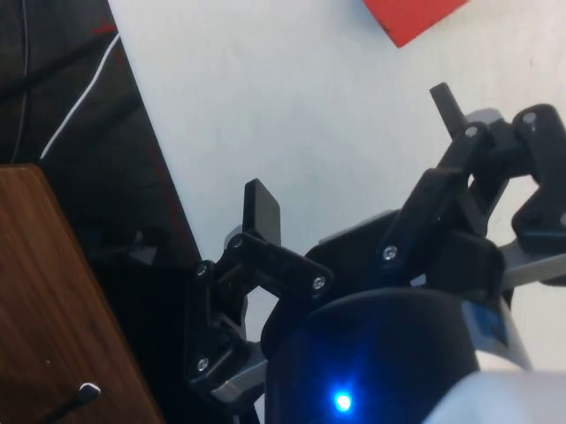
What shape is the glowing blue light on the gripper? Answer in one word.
Round

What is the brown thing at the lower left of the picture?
It is a flat surface with a wood-grain look, like part of a wooden table.

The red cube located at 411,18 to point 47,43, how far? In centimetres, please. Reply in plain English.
105.4 cm or so.

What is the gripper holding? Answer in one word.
Nothing

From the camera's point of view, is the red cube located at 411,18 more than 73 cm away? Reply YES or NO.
NO

